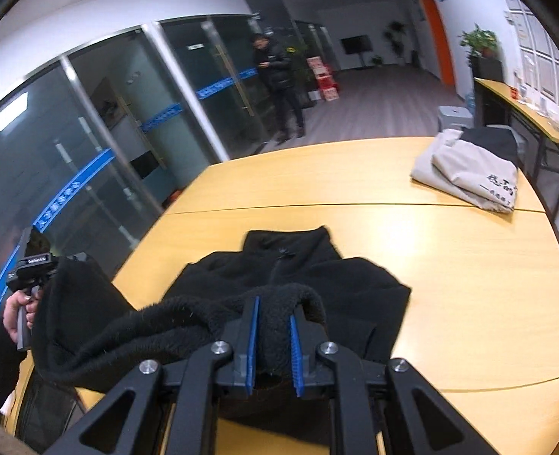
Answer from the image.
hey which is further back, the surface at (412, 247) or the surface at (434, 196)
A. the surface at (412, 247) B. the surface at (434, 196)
B

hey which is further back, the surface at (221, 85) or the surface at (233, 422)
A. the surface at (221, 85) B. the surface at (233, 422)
A

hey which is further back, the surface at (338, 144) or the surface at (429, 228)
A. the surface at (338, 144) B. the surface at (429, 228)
A

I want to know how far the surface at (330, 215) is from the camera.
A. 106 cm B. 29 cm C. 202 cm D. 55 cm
D

